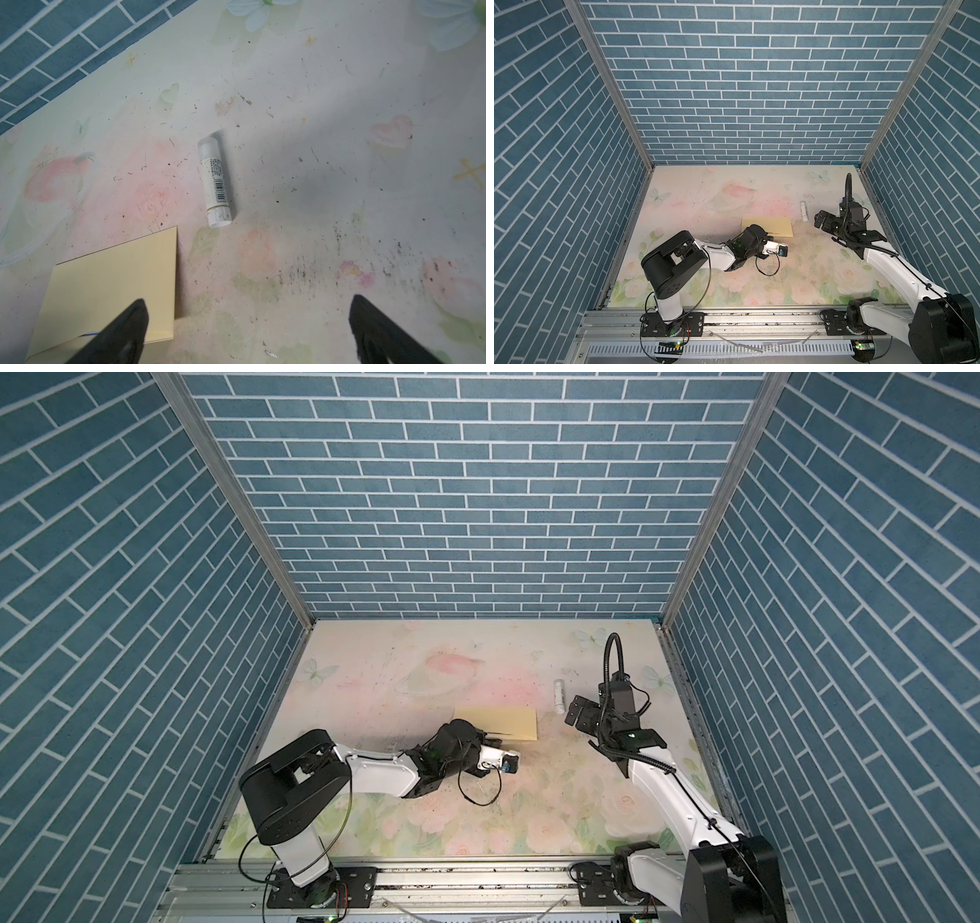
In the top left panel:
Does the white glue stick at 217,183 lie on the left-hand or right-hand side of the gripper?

left

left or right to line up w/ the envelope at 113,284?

left

